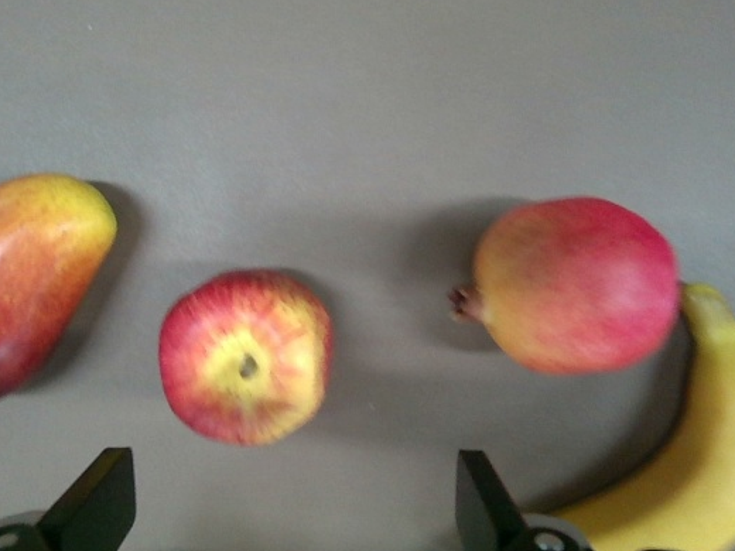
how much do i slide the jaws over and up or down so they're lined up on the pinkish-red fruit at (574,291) right 0.099 m; up 0.052 m
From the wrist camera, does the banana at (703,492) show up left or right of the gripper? right
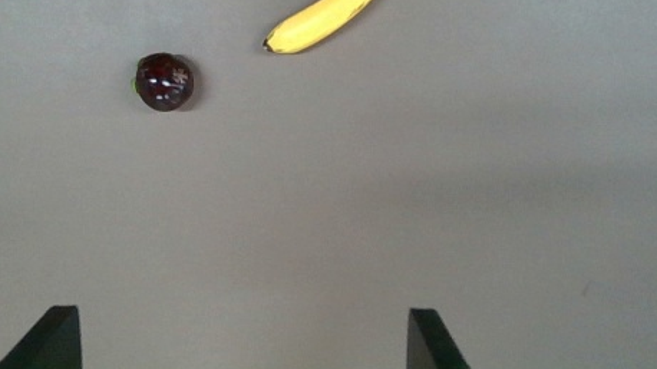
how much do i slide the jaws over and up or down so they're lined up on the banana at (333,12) right 0.064 m; up 0.142 m
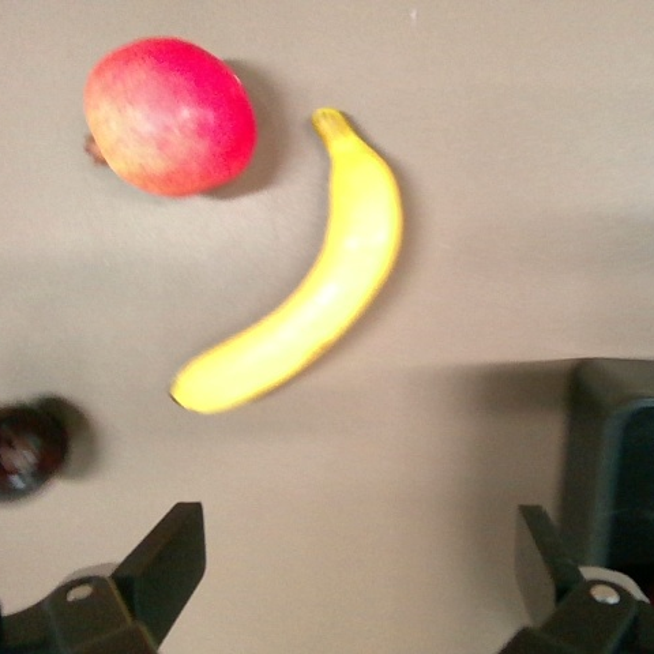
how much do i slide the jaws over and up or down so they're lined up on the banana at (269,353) left 0.057 m; up 0.040 m
